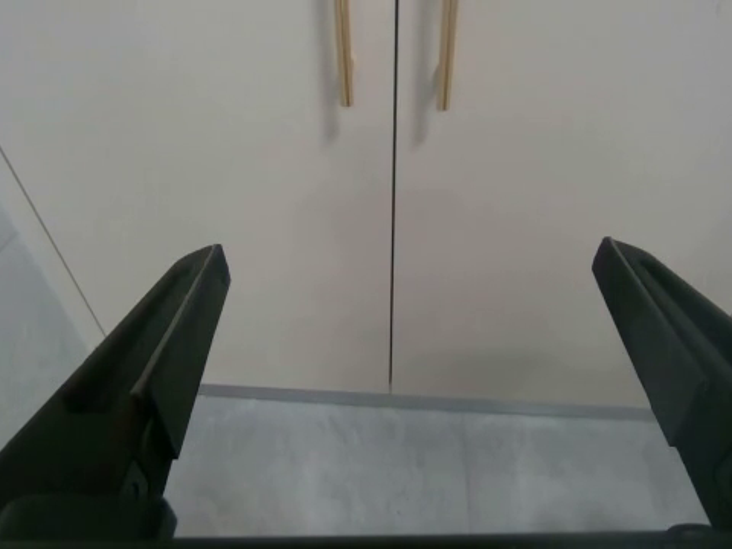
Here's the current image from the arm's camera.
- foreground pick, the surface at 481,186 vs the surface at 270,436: The surface at 481,186
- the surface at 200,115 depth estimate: 17.3 in
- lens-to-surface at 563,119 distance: 16.5 in
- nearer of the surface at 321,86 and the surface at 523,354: The surface at 321,86
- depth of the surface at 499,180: 18.2 in
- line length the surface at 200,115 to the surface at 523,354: 18.1 in
